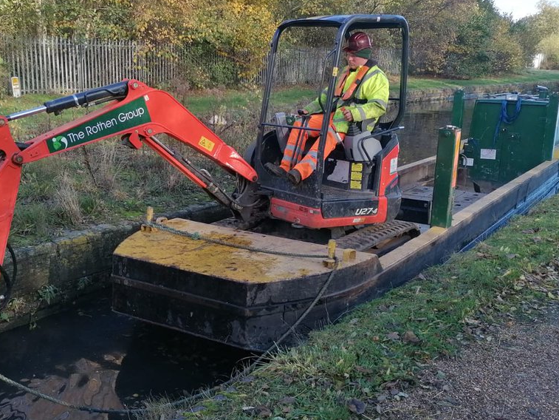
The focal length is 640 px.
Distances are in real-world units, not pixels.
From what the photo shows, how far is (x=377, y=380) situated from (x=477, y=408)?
61 centimetres

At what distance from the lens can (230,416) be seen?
3.71 m

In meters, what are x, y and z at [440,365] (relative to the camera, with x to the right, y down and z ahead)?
(1.07, 1.04, 4.33)

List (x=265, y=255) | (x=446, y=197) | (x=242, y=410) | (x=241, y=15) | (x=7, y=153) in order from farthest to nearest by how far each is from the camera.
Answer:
(x=241, y=15) → (x=446, y=197) → (x=265, y=255) → (x=7, y=153) → (x=242, y=410)

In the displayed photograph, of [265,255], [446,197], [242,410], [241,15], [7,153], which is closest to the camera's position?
[242,410]

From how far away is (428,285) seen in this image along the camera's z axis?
596 cm

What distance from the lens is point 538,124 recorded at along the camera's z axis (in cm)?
1164

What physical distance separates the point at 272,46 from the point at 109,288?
10.2 ft

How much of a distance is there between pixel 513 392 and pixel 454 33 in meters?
32.7

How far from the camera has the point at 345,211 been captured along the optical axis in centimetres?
621

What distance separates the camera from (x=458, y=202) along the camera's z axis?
971 cm

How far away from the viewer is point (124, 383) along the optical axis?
520 cm

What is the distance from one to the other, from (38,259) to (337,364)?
3363 mm

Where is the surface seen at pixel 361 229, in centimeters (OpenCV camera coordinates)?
(83, 20, 655)

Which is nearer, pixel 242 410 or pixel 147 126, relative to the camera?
pixel 242 410

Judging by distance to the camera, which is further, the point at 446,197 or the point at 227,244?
the point at 446,197

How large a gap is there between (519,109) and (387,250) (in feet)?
20.6

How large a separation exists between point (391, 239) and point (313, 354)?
2.82 meters

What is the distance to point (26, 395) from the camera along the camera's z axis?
493 centimetres

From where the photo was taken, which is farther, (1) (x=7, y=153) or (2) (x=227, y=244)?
(2) (x=227, y=244)

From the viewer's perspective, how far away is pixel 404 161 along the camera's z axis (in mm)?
14614

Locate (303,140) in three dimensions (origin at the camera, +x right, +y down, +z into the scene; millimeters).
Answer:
(236, -683, 6262)

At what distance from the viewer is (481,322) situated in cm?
504
